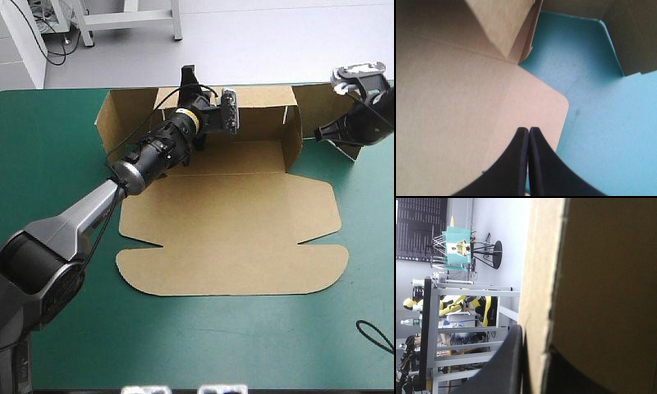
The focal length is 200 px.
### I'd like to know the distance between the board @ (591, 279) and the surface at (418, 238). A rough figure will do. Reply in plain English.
The distance from the board @ (591, 279) to the surface at (418, 238) is 5.3 m.

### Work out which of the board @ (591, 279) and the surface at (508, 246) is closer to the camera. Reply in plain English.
In the comparison between the board @ (591, 279) and the surface at (508, 246), the closer to the camera is the board @ (591, 279).

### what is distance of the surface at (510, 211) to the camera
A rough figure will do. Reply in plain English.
The surface at (510, 211) lies at roughly 3.1 m from the camera.

